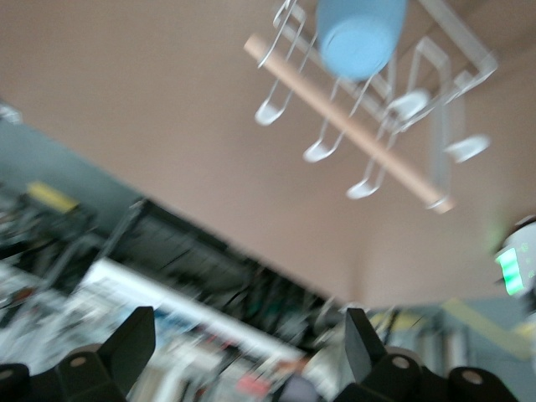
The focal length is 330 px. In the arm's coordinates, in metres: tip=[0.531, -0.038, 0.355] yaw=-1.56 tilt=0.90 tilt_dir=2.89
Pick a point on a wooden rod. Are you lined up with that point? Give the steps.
Wooden rod: pixel (347, 126)
Where the gripper would land if it went straight down: (323, 106)
Gap right in the picture ≈ 0.023 m
Gap up in the picture ≈ -0.016 m
Picture right, in the arm's axes = (cos(yaw), sin(yaw)) = (cos(-1.56), sin(-1.56)) = (0.011, -1.000)
Picture up, in the arm's axes = (-sin(yaw), cos(yaw)) = (1.000, 0.011)
Move = gap right * picture right + gap up * picture up = 0.023 * (0.011, -1.000) + (-0.016) * (1.000, 0.011) = (-0.016, -0.023) m
Target = tip + move = (0.531, -0.038) + (-0.016, -0.023) = (0.515, -0.061) m
Distance to move = sqrt((-0.016)^2 + (-0.023)^2) = 0.028 m
Lined up (within 0.02 m)? 0.028 >= 0.02, so no
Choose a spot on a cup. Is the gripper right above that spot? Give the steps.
Cup: pixel (360, 38)
Where the gripper would land if it went straight down: (323, 106)
Gap right in the picture ≈ 0.018 m
Gap up in the picture ≈ 0.056 m
Picture right, in the arm's axes = (cos(yaw), sin(yaw)) = (cos(-1.56), sin(-1.56)) = (0.011, -1.000)
Picture up, in the arm's axes = (-sin(yaw), cos(yaw)) = (1.000, 0.011)
Move = gap right * picture right + gap up * picture up = 0.018 * (0.011, -1.000) + 0.056 * (1.000, 0.011) = (0.056, -0.017) m
Target = tip + move = (0.531, -0.038) + (0.056, -0.017) = (0.587, -0.055) m
Distance to move = sqrt(0.056^2 + (-0.017)^2) = 0.059 m
Lined up (within 0.02 m)? 0.059 >= 0.02, so no
